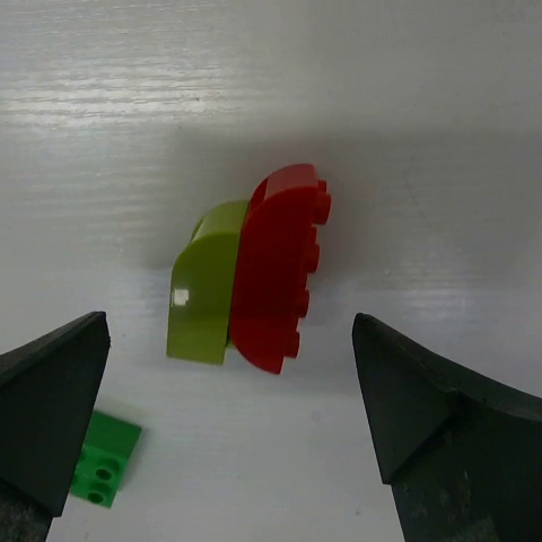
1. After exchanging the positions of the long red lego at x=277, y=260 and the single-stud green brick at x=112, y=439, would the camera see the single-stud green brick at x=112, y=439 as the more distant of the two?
No
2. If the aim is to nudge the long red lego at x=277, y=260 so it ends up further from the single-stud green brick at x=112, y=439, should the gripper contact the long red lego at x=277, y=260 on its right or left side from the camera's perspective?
Left
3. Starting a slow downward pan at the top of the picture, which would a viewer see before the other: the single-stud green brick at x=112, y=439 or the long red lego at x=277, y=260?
The long red lego
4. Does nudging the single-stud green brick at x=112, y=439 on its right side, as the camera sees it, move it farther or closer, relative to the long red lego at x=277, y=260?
Farther
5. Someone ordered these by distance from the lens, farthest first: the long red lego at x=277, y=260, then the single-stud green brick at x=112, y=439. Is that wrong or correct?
Wrong
